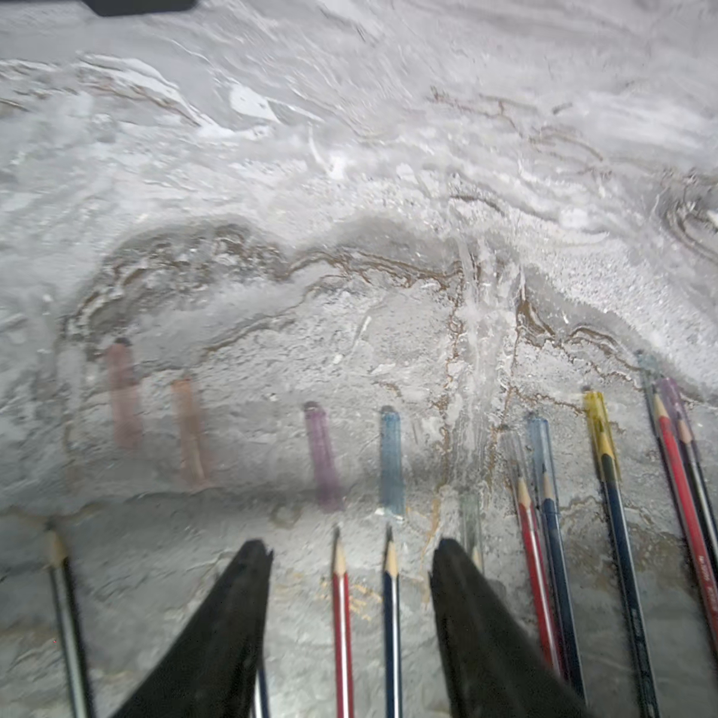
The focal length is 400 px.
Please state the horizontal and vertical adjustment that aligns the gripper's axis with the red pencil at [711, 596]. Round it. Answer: right 19 cm and down 12 cm
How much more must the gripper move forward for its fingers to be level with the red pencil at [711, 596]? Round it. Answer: approx. 7 cm
